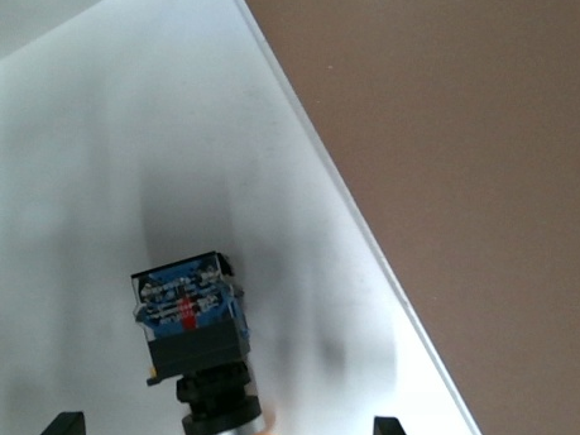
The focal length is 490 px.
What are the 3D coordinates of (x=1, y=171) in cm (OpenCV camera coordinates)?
(-12.7, -2.0, 21.0)

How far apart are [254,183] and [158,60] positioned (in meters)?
0.068

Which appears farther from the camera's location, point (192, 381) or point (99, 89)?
point (99, 89)

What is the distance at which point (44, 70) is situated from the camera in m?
0.213

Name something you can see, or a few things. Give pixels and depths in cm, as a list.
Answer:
- drawer floor [12,197]: 20.9 cm

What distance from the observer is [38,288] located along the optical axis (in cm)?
20.5

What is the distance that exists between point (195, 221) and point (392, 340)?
0.310 ft

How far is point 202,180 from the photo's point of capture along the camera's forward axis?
0.675 ft

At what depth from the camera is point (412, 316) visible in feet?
0.649

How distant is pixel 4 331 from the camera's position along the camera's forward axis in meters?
0.204

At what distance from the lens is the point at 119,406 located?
19.8cm

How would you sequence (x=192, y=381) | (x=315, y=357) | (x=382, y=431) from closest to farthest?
1. (x=382, y=431)
2. (x=192, y=381)
3. (x=315, y=357)

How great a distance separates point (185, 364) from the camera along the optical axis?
0.169 m

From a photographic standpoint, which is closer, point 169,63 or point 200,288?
point 200,288

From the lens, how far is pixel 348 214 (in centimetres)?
20.1

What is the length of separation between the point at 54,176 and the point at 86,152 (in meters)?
0.018

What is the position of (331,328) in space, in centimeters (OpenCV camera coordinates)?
(1.7, 4.5, 19.7)

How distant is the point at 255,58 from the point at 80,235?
0.348ft
